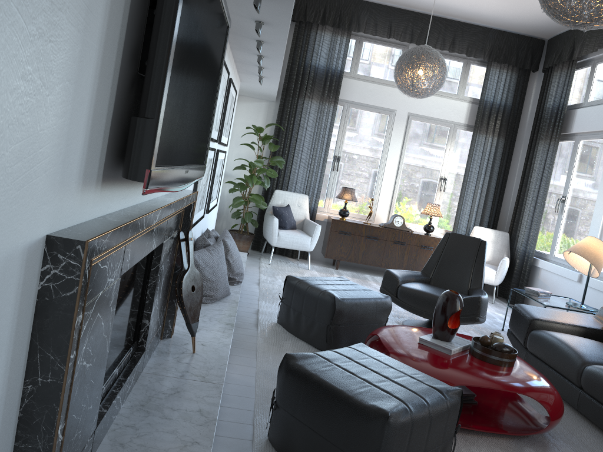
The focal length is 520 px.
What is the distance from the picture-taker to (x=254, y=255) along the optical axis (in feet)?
20.6

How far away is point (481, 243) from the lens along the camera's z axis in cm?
453

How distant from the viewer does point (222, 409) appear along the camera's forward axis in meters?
2.35

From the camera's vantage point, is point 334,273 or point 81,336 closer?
point 81,336

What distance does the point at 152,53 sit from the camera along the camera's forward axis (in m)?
1.27

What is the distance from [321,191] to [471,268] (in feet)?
8.71

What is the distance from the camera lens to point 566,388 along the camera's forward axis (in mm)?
3165

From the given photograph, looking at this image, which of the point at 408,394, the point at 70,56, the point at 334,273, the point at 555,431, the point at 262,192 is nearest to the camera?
the point at 70,56

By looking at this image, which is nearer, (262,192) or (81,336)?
(81,336)

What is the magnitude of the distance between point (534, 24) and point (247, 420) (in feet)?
19.0

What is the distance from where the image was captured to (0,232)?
2.68 ft

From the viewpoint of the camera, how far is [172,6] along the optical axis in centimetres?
123

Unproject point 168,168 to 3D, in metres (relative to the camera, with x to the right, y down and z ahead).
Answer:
(-0.38, -0.10, 1.47)

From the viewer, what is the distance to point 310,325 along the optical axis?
3.43m

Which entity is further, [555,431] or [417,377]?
[555,431]

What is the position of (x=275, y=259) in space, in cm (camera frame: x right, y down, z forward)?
(-31, 65, 627)

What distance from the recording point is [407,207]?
681 centimetres

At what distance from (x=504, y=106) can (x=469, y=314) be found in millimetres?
3707

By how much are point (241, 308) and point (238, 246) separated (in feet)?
6.88

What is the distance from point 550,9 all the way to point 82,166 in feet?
7.45

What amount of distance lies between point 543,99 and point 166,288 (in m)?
5.60

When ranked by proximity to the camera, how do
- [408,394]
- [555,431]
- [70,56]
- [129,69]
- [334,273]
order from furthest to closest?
[334,273] → [555,431] → [408,394] → [129,69] → [70,56]

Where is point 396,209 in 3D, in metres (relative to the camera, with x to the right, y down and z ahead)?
(1.23, 0.05, 6.80)
